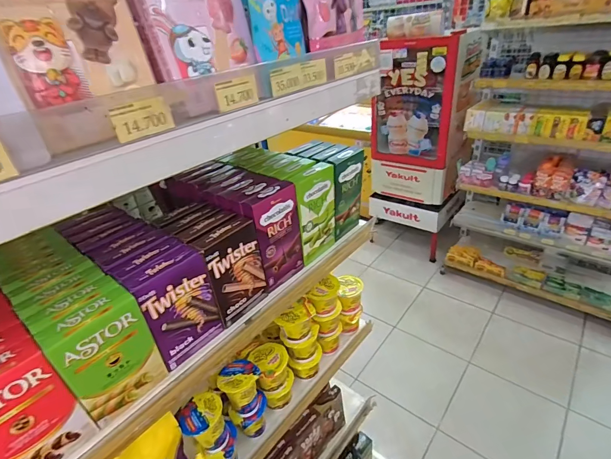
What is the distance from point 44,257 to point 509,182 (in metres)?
1.859

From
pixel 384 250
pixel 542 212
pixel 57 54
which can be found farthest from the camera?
pixel 384 250

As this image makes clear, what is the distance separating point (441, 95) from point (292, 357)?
1632mm

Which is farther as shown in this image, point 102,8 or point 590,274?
point 590,274

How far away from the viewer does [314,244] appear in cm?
59.6

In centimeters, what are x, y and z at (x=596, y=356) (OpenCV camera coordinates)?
(130.8, 57.1, 154.2)

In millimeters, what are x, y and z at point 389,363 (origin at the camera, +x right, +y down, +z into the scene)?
(385, 614, 1579)

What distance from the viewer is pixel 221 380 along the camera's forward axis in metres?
0.572

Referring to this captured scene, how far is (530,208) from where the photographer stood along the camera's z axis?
5.673ft

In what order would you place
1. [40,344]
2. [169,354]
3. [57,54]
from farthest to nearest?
[169,354]
[40,344]
[57,54]

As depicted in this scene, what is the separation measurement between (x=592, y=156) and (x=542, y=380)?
3.537ft

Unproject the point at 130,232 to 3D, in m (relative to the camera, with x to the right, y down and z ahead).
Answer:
(-0.242, 0.004, 0.474)

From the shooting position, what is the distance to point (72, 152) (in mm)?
270

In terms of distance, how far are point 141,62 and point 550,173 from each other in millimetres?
1800

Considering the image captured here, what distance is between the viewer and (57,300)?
1.189ft

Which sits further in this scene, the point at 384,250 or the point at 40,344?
the point at 384,250

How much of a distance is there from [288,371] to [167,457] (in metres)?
0.253

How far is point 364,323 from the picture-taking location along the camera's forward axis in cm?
83.6

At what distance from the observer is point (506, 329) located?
1.640 meters

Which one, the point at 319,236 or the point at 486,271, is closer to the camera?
the point at 319,236

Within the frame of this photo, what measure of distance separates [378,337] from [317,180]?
134.9cm

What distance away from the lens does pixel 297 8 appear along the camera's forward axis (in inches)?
16.03

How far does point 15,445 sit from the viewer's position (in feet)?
1.037
